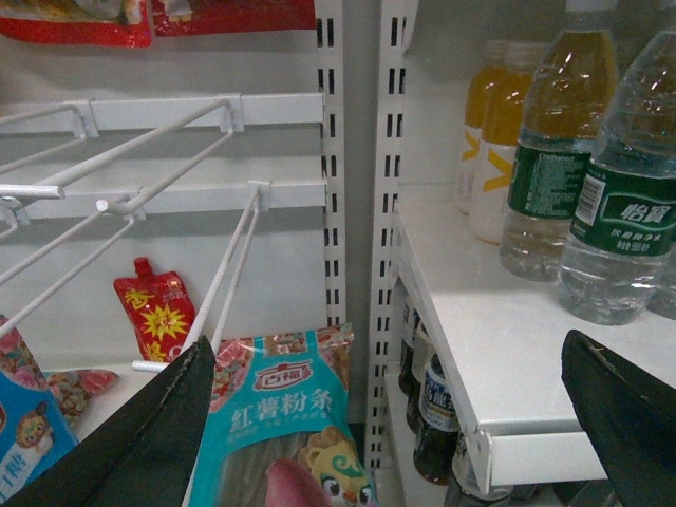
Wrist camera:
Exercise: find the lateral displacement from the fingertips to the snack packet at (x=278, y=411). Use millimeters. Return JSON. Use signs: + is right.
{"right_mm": -88}

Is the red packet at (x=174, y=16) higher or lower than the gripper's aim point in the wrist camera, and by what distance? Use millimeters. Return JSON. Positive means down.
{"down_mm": -69}

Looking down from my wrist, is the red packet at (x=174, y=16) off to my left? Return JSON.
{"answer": true}

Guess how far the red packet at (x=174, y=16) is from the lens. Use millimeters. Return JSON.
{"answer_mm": 382}

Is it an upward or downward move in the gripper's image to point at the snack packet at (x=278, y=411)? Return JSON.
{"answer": "down"}

